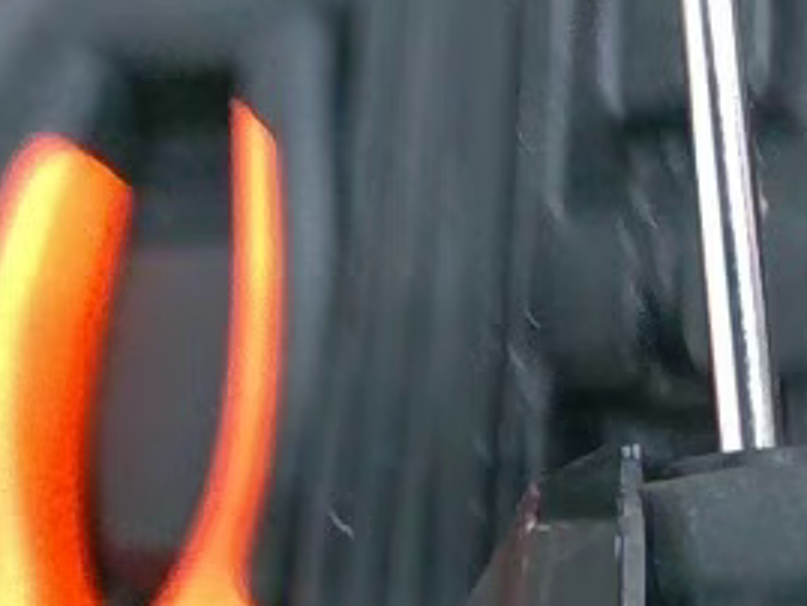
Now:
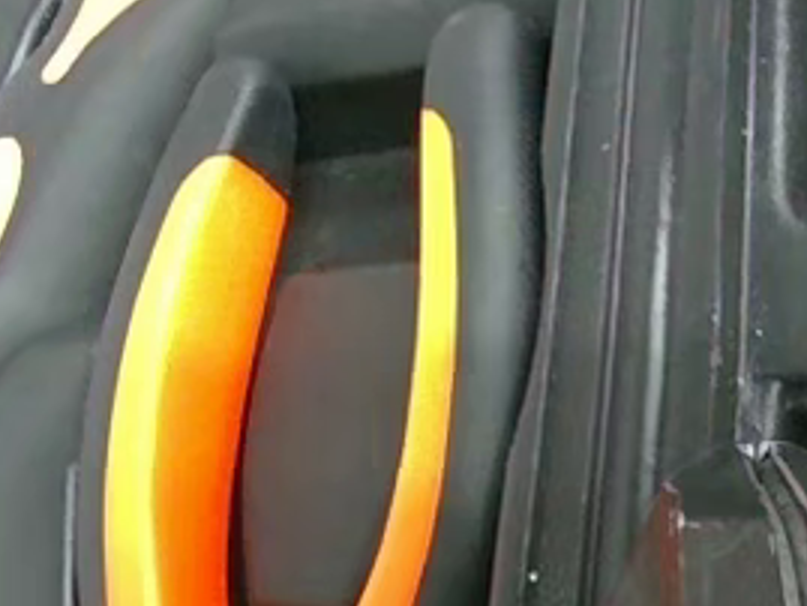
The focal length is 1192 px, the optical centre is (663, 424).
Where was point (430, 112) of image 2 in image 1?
[252, 114]
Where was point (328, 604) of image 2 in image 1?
[164, 541]
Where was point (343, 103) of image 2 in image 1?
[179, 86]
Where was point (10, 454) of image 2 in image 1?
out of view
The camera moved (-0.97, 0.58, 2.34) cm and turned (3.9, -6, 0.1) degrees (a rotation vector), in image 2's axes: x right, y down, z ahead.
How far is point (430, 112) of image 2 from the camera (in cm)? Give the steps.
In image 1: (252, 114)
Lens distortion: small
With the camera's turn undone = (252, 114) rotated by (-3.9, 6, -0.1) degrees = (392, 208)
Shift in y = 208 - 112 = 96 px
Pixels from centre = 208 - 424 = -216 px
Depth = (focal length * move down - pixels from centre * move ahead) / shift = (1192 * 0.58 - (-216) * 2.34) / 96 = (691.36 - (-505.44)) / 96 = 1196.8 / 96 = 12.5 cm
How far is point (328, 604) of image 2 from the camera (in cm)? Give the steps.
In image 1: (164, 541)
Lens distortion: small
With the camera's turn undone = (164, 541) rotated by (-3.9, 6, -0.1) degrees = (302, 619)
Shift in x = 302 - 328 = -26 px
Pixels from centre = 302 - 663 = -361 px
Depth = (focal length * move right - pixels from centre * move ahead) / shift = (1192 * (-0.97) - (-361) * 2.34) / (-26) = (-1156.24 - (-844.74)) / (-26) = -311.5 / (-26) = 12.0 cm
